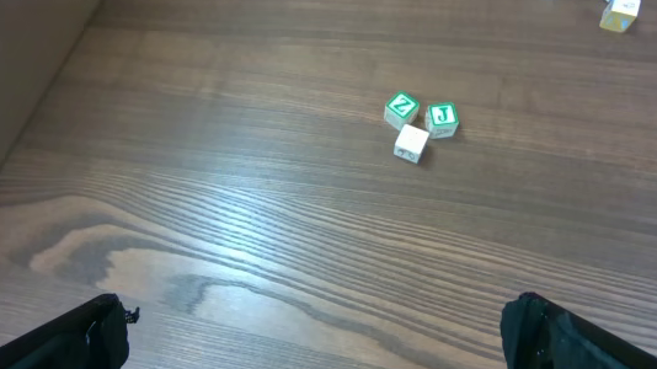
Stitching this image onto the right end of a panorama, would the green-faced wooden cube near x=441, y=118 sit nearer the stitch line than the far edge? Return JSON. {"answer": "no"}
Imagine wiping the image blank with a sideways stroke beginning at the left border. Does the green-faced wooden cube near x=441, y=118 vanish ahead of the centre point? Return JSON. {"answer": "no"}
